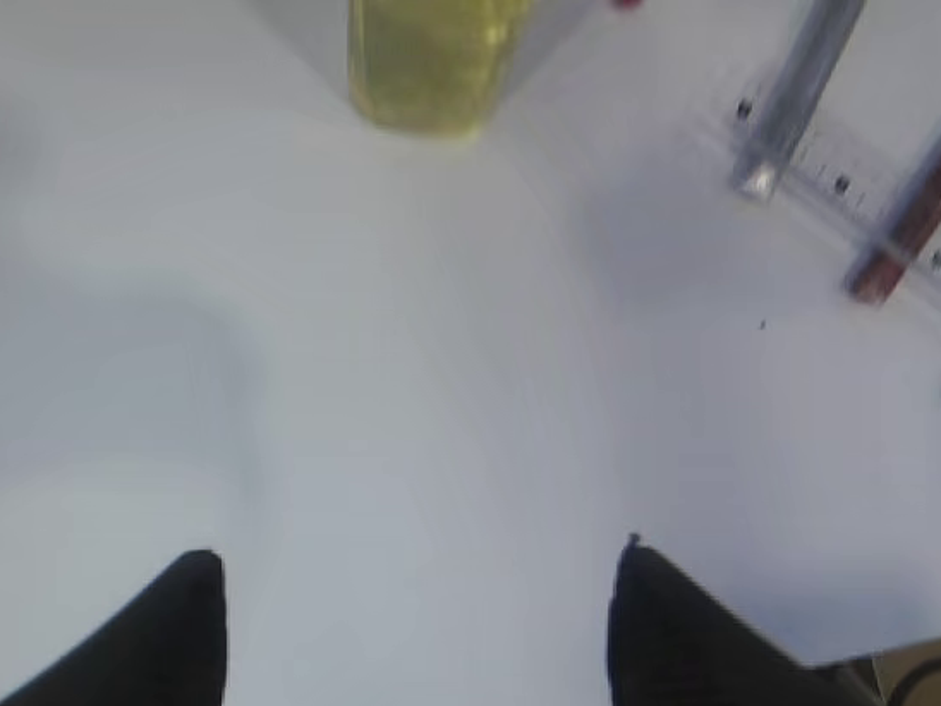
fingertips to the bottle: 22.0 centimetres
